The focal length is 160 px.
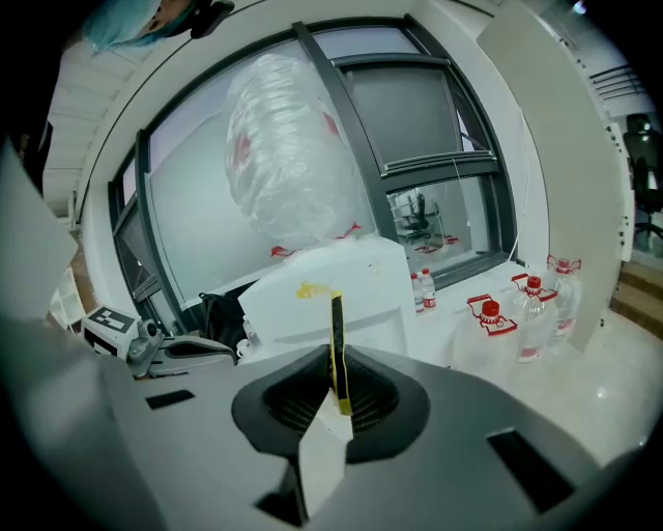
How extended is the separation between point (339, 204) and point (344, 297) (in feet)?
0.50

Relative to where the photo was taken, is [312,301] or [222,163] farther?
[222,163]

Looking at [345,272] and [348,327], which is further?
[348,327]

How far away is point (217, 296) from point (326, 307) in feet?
3.17

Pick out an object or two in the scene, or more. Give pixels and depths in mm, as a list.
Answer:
- yellow packet (336, 316): 118 mm

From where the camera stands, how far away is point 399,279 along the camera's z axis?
23.5 cm

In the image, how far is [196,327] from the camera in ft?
3.63

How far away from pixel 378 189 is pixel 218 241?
42.37 inches

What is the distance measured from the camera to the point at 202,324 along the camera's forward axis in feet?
3.74

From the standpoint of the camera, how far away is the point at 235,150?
235 millimetres

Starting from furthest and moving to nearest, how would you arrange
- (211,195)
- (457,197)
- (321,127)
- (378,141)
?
(457,197)
(211,195)
(378,141)
(321,127)

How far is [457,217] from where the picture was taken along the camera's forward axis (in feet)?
3.75

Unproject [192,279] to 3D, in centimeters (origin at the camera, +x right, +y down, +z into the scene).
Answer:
(-115.5, 10.0, 101.8)

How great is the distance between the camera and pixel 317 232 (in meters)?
0.27

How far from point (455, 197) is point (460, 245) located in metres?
0.44

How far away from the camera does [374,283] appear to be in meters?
0.24

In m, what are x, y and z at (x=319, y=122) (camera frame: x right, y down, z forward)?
(-0.025, -0.264, 0.224)

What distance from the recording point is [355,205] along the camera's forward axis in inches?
12.40
